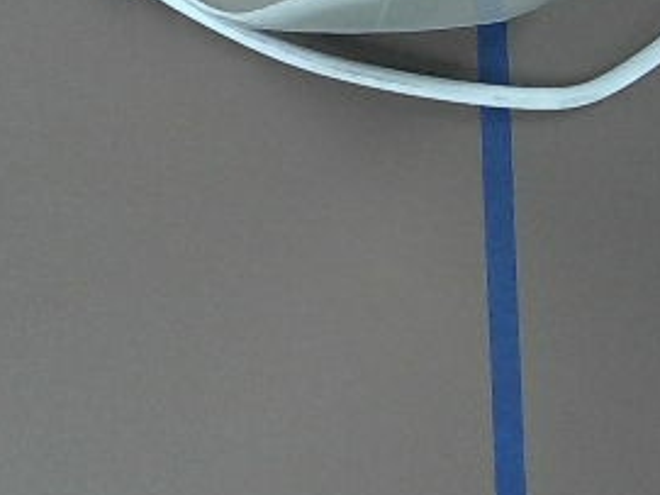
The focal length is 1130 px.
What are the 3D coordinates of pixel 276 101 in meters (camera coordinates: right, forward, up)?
(-0.018, 0.384, 0.050)

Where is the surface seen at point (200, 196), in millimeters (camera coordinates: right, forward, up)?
(-44, 387, 18)

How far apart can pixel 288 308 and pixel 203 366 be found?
0.116 feet

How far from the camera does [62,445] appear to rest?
0.396 meters

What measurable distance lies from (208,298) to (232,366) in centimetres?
2.5

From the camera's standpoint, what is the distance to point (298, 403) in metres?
0.392

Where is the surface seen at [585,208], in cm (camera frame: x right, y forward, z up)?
(8.6, 38.4, 1.3)

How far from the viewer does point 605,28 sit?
1.240 ft

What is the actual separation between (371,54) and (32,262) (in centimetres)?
13.6

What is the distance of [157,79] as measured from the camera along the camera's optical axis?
0.384 m

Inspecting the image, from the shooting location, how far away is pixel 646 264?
1.264 feet

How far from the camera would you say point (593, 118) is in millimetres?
381

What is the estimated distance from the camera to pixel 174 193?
0.387 meters

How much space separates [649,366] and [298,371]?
118mm

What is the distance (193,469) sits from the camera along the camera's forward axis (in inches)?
15.57

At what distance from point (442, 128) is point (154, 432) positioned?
14.3 cm

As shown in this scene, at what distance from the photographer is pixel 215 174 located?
0.386 metres

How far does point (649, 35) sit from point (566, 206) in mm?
64
